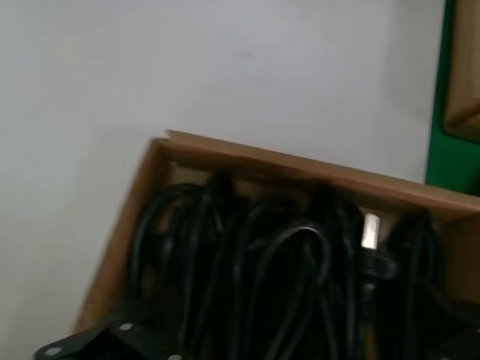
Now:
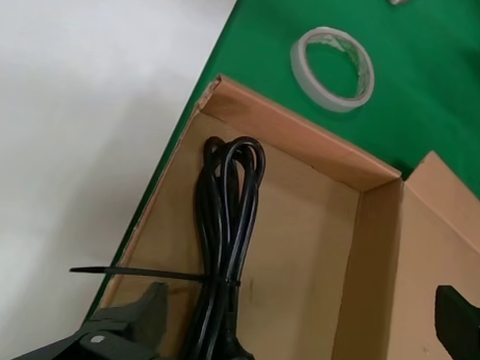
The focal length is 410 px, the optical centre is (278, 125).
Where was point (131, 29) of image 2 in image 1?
out of view
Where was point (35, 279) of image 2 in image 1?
[397, 23]
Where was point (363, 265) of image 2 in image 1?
out of view
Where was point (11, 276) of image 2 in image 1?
[382, 21]
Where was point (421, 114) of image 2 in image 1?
out of view
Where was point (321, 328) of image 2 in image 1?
out of view
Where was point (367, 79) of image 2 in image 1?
out of view
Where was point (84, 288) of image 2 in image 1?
[432, 28]
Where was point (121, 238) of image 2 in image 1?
out of view
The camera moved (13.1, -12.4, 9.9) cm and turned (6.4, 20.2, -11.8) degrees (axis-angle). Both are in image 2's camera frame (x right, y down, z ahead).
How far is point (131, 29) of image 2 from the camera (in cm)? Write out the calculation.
Match in image 1: out of view, so can't triangulate
Depth by eye ≈ 32.6 cm
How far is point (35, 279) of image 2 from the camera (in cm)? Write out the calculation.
Match in image 1: (397, 23)
Lens distortion: small
With the camera's turn undone = (397, 23) rotated by (-6.4, -20.2, 11.8) degrees = (262, 84)
Shift in x = 262 − 35 = 227 px
Pixels from centre = 262 − 278 = -16 px
Depth = (focal length × move right − pixels from centre × move ahead) ÷ shift = (410 × 13.1 − (-16) × 9.9) ÷ 227 = (5371 − (-158.4)) ÷ 227 = 5529.4 ÷ 227 = 24.4 cm
